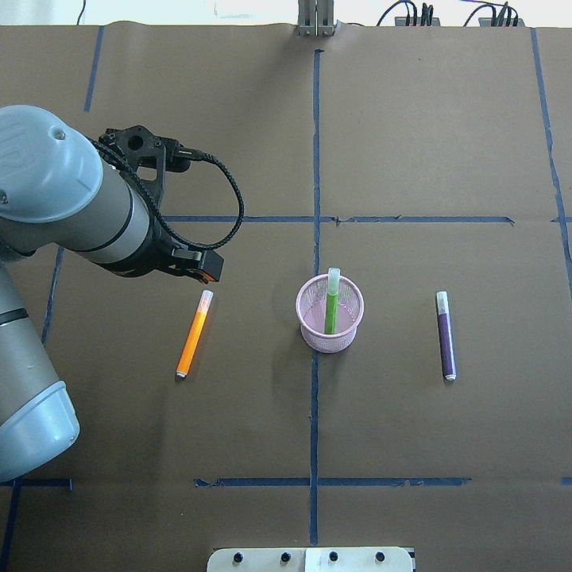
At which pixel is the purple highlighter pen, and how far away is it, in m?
(442, 298), 0.853 m
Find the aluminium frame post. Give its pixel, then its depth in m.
(315, 18), 0.992 m
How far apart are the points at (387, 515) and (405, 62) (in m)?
0.766
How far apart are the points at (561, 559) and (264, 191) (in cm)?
68.1
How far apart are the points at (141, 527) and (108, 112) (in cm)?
67.5
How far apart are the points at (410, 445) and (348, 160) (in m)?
0.472
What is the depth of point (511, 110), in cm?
97.5
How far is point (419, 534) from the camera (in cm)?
73.4
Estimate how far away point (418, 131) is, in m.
0.963
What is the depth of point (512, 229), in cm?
89.6
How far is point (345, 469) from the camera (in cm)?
76.3
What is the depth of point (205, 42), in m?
1.024
